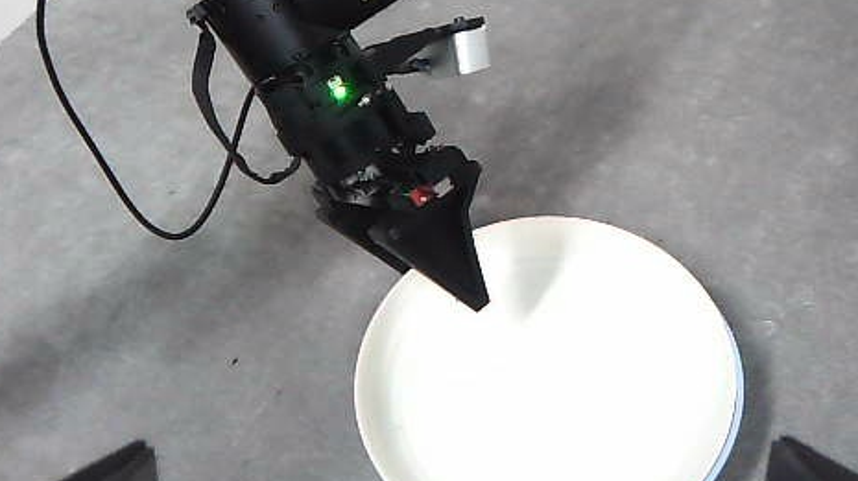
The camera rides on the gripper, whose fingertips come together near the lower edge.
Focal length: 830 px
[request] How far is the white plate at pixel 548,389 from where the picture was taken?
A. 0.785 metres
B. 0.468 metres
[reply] B
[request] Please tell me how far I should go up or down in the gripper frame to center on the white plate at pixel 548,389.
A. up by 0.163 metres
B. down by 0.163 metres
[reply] B
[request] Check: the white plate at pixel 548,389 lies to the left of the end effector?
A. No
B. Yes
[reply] A
